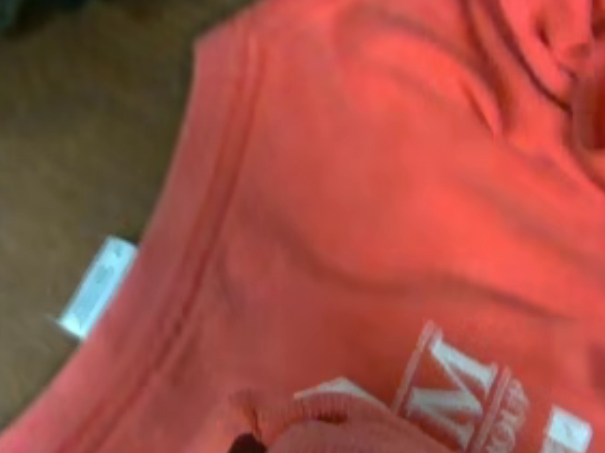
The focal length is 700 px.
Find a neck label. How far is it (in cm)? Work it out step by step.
Pixel: (97, 286)
Edges: (71, 333), (125, 238)
Apparent size = √((125 − 71)² + (333 − 238)²) = 109 px
Real size ≈ 3.6 cm
Depth = focal length × real size ÷ apparent size = 700 × 3.6 ÷ 109 = 23.1 cm
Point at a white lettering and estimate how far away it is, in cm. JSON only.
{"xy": [470, 415], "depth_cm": 23.0}
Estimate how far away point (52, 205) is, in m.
0.236
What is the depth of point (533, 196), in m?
0.253
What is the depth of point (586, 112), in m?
0.250
